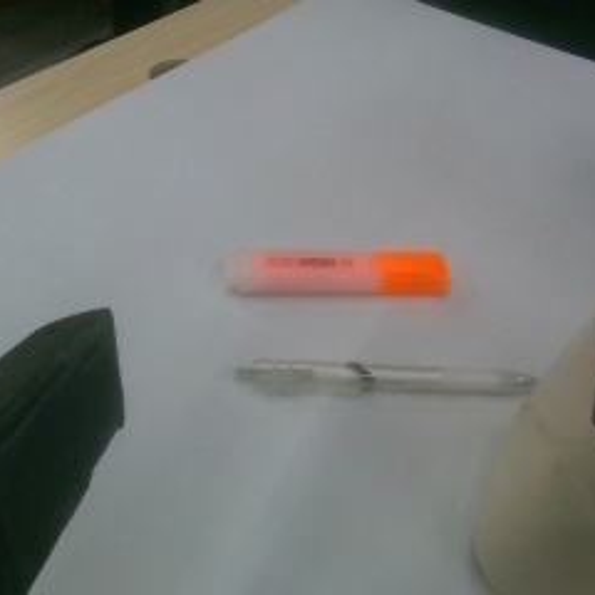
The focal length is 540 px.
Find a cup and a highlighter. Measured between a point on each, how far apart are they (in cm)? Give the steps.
Cup: pixel (573, 497), depth ≈ 14.0 cm
Highlighter: pixel (340, 276), depth ≈ 28.0 cm
Offset in the image plane ≈ 8.1 cm
Depth offset = 28.0 - 14.0 = 14.0 cm
Total distance = sqrt(offset in the image plane^2 + depth offset^2) = sqrt(8.1^2 + 14.0^2) = 16.2 cm
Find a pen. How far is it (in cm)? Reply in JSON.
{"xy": [385, 378], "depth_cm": 25.0}
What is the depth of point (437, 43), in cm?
49.8
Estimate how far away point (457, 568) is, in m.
0.21
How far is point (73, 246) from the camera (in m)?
0.29
